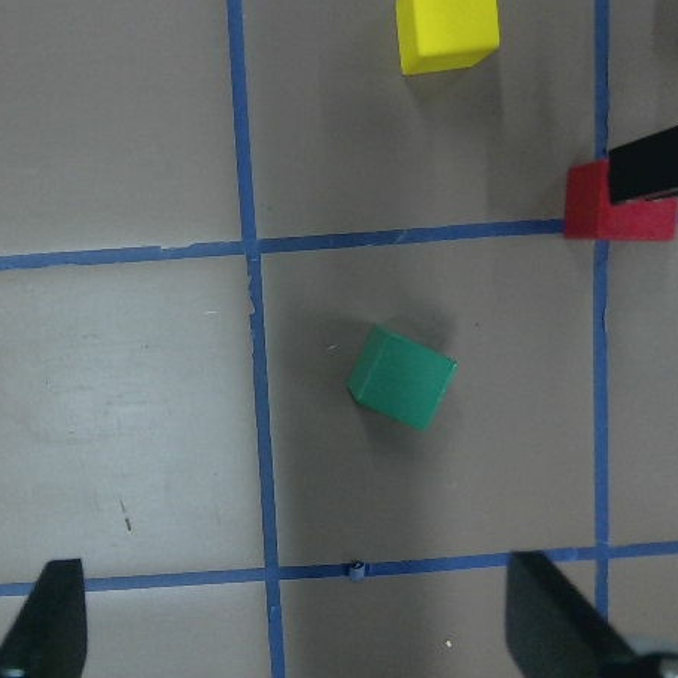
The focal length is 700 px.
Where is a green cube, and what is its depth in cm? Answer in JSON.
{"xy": [400, 379], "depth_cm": 44.1}
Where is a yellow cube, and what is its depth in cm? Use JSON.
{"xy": [446, 8], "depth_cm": 40.8}
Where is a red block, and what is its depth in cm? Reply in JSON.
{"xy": [592, 216], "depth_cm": 43.5}
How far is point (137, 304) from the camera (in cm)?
48.0
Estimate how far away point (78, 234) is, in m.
0.472
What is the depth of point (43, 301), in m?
0.480
